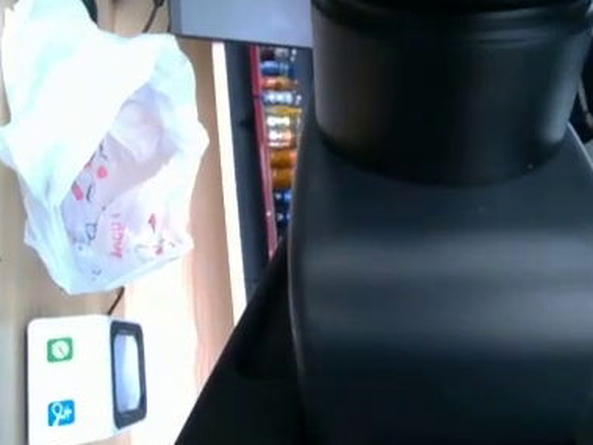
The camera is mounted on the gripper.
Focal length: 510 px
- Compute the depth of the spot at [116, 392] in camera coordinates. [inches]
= 16
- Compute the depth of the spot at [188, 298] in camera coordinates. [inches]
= 33
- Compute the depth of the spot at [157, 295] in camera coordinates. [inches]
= 33
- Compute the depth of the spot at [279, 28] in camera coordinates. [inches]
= 35
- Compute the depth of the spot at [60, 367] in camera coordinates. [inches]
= 16
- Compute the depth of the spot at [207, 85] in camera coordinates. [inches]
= 37
